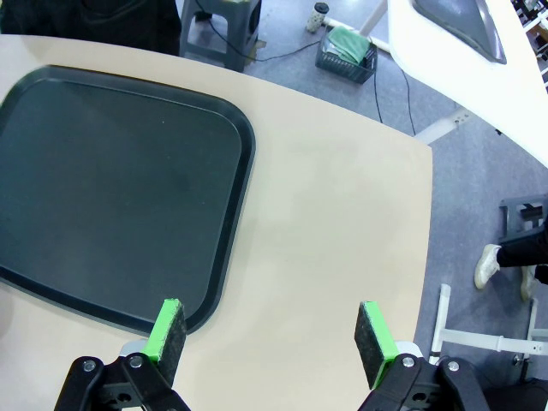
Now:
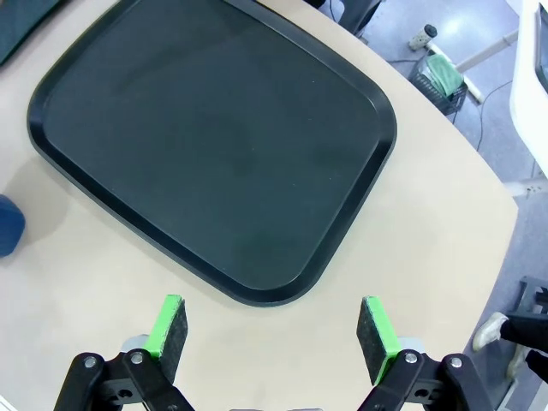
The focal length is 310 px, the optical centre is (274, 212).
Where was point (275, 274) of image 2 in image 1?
[184, 305]
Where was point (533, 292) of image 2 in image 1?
[516, 212]
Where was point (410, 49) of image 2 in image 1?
[309, 32]
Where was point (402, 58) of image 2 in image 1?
[304, 44]
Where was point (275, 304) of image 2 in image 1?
[191, 332]
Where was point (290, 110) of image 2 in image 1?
[150, 157]
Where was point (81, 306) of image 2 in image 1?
[51, 379]
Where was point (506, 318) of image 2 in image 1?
[499, 246]
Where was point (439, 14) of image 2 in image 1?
out of view
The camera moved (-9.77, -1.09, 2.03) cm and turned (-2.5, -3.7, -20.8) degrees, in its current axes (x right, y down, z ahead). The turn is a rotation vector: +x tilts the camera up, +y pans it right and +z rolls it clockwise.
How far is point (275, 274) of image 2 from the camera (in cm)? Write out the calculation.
Same point in image 1: (184, 305)
Lens distortion: too large to triangulate
Depth ≈ 28.1 cm
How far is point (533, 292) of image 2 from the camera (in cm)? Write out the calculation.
Same point in image 1: (516, 212)
Lens distortion: too large to triangulate
Depth ≈ 130.0 cm
